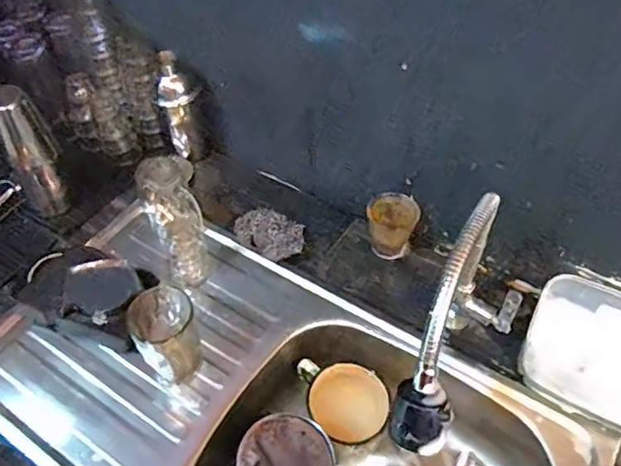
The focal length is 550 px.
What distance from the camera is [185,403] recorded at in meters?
0.708

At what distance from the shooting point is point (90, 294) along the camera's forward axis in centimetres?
76.1

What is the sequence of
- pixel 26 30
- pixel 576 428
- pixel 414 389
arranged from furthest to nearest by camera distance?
pixel 26 30, pixel 576 428, pixel 414 389

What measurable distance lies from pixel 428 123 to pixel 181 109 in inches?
15.56

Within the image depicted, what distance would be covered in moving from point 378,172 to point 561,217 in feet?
0.832

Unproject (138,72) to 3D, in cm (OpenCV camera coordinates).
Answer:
(-29.0, -26.9, 91.0)

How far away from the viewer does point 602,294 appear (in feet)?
2.335

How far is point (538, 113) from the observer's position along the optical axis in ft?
2.348

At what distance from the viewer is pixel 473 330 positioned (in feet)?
2.444

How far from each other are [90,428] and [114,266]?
217 millimetres

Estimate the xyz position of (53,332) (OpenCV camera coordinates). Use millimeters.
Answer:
(-351, 135, 734)

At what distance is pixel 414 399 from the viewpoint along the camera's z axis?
45.8 centimetres

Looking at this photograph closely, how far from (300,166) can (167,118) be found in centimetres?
23.6

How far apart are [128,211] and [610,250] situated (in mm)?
701

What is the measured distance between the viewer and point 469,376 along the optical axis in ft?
2.368

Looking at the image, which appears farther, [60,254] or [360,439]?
[60,254]

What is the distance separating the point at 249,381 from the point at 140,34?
57.5 cm

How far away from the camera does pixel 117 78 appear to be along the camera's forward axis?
3.065 feet

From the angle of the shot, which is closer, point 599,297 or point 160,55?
point 599,297

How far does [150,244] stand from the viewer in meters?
0.873

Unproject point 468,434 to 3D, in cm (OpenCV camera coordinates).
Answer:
(21.3, 27.2, 75.1)

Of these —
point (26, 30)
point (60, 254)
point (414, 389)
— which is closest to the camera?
point (414, 389)

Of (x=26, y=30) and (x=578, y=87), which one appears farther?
(x=26, y=30)
